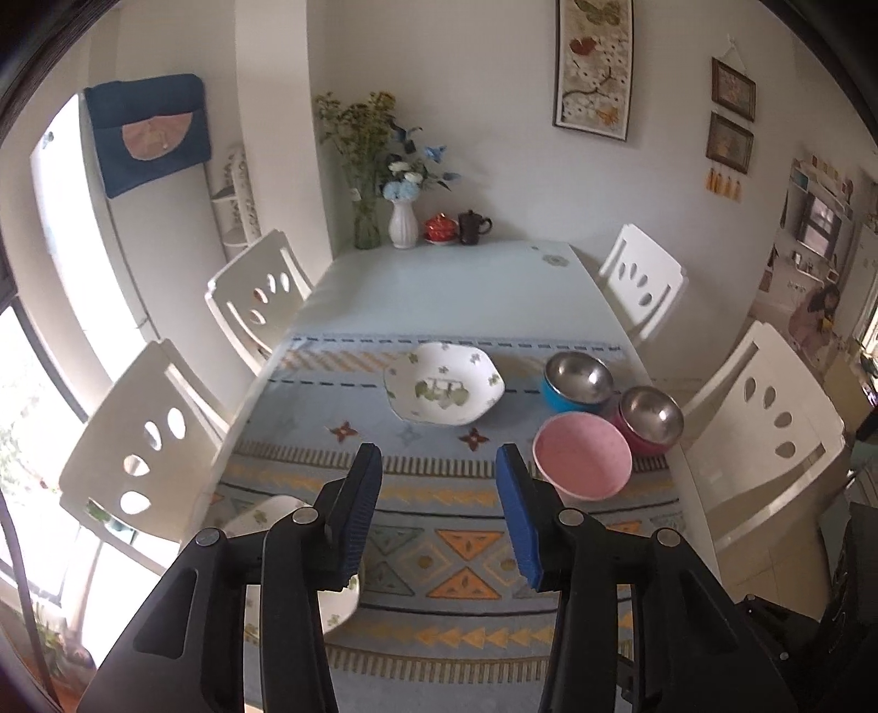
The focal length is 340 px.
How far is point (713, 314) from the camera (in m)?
1.176
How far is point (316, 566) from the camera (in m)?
0.065
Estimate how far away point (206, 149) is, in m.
0.817
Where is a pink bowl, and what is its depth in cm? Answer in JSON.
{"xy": [580, 451], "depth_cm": 44.5}
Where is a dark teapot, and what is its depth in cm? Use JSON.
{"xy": [471, 224], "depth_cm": 99.4}
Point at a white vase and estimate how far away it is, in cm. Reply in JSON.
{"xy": [404, 224], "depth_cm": 97.2}
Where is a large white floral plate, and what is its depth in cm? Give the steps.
Pixel: (446, 384)
Edges: (384, 376), (504, 391)
Span in pixels = sqrt((504 - 384)^2 + (391 - 376)^2) = 121 px
True span: about 19.3 cm
Distance from the camera = focal length * true span / span in pixels = 340 * 19.3 / 121 = 54.2 cm
